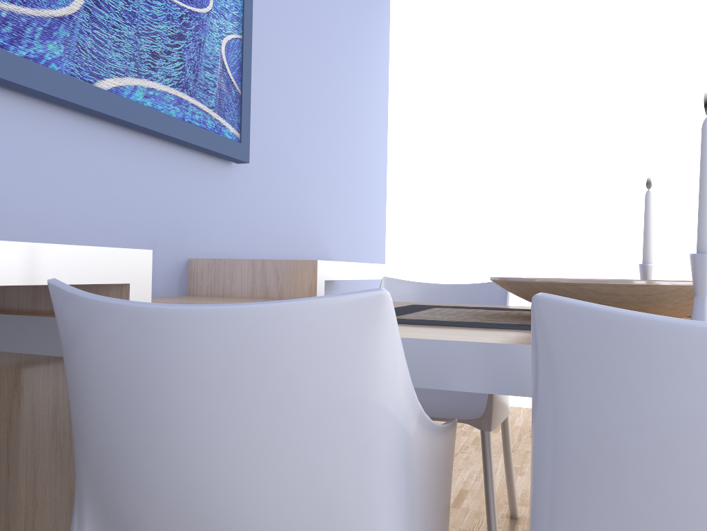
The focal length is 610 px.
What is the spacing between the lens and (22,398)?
1.16 m

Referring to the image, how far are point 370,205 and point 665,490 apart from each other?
10.8 ft

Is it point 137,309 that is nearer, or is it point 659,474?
point 659,474

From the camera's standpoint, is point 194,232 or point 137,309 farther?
point 194,232

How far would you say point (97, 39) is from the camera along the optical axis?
152 cm

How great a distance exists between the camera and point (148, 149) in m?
1.81

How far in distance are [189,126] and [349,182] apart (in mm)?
1588

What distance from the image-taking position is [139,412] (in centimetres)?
66

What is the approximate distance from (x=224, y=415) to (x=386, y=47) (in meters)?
3.75

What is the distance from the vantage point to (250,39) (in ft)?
7.30

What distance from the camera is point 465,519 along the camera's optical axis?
2.02m

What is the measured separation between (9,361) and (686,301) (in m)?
1.23

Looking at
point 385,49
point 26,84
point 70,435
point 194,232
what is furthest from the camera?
point 385,49

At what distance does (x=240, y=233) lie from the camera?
2315 mm

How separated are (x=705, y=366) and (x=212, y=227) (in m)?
1.85

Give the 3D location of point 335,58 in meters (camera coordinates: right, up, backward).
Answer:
(-0.09, 1.08, -3.19)

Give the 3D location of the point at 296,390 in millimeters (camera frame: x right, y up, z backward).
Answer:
(-57, -125, -609)

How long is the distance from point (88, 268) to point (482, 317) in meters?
0.74

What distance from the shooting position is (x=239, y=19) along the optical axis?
2156 millimetres

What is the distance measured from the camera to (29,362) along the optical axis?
1.16 m

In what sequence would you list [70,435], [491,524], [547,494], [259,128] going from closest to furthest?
[547,494] < [70,435] < [491,524] < [259,128]

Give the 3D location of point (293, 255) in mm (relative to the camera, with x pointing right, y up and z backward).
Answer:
(-271, 45, -2744)

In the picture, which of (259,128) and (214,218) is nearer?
(214,218)
